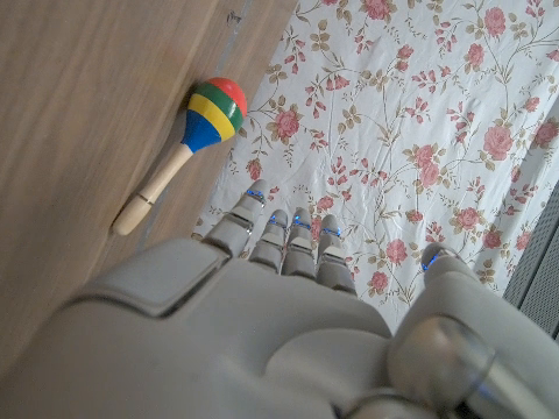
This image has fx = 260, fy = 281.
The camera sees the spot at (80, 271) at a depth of 9.7 inches.
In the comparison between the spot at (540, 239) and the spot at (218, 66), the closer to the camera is the spot at (218, 66).
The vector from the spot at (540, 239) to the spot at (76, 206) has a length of 64.8 inches.
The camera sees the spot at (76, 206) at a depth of 7.9 inches.
